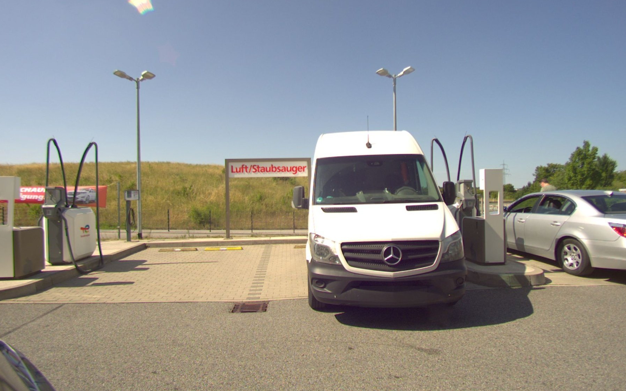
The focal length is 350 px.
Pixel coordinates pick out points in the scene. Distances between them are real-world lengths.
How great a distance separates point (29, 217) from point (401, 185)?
32.9 meters

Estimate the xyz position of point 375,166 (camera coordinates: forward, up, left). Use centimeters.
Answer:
(601, 48, -106)

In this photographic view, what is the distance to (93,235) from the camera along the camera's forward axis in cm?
749

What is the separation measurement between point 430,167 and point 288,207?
3071cm

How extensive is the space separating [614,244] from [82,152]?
973 centimetres

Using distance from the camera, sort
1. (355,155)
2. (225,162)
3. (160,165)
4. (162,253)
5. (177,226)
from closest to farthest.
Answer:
(355,155) → (162,253) → (225,162) → (177,226) → (160,165)

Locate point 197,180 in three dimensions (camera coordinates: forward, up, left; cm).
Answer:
(4260, 184, 1423)

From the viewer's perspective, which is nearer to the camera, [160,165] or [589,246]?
[589,246]

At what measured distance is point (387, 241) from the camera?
3.78 m

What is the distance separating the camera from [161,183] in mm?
40037

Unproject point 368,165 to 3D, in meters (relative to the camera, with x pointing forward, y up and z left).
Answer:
(6.04, 0.49, -0.96)

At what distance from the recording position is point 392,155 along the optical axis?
17.2 ft

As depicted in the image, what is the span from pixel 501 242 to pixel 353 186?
8.94 feet

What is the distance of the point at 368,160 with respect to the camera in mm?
5178

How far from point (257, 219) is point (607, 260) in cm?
2815

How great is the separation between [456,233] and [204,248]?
24.7 feet

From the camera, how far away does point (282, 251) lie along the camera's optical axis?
9.49 metres

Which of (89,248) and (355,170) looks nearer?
(355,170)

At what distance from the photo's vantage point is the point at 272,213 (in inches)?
1326

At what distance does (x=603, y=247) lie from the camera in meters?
5.76

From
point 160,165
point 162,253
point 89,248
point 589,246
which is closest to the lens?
point 589,246

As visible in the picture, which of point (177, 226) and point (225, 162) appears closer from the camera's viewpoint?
point (225, 162)

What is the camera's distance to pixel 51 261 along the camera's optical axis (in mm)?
6583
